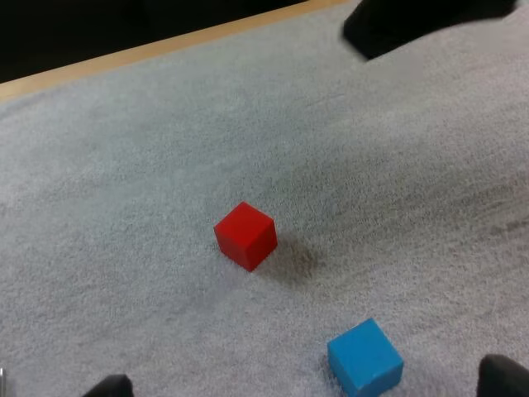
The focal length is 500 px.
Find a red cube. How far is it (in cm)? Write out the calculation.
Position in the image: (245, 236)
Endpoints: (226, 215), (267, 256)
Size in pixels = √((267 − 226)² + (256 − 215)²) = 58 px
Actual size ≈ 4.9 cm
Distance = focal length × actual size ÷ size in pixels = 500 × 4.9 ÷ 58 = 42.2 cm
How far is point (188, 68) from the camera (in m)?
0.572
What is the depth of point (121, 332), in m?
0.401
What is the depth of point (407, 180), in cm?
46.0
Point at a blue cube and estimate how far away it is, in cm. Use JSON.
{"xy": [364, 361], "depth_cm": 33.2}
